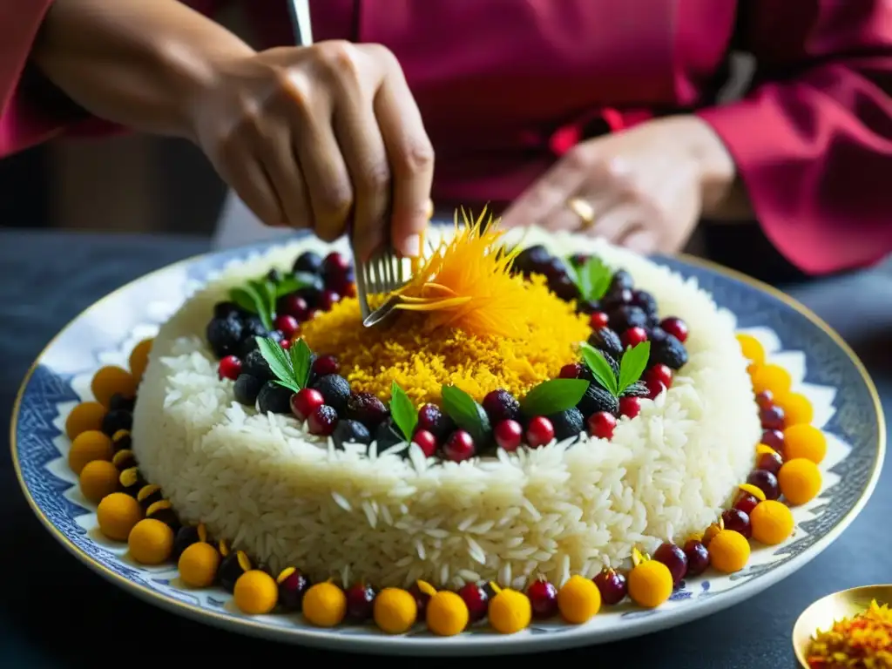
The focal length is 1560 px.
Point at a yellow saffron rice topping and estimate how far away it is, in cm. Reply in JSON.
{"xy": [456, 327], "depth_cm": 68.4}
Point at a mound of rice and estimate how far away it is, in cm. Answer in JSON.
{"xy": [449, 497], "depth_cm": 60.7}
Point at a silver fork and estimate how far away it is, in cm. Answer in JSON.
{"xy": [379, 284], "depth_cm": 70.3}
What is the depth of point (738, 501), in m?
0.67
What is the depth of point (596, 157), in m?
0.91
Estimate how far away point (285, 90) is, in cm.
67.2
